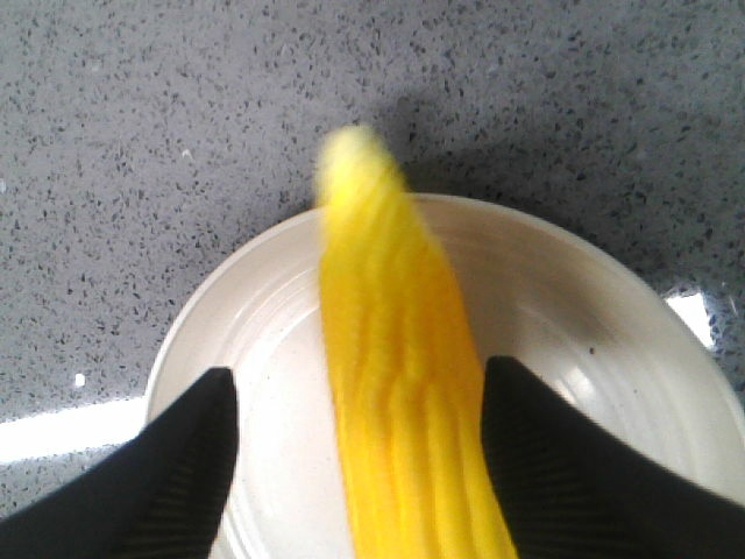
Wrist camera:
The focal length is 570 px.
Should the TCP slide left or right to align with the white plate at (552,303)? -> Right.
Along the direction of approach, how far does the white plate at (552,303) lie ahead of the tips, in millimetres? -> 59mm.
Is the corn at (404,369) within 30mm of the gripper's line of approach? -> Yes.
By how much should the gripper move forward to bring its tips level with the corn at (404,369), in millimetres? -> 29mm.
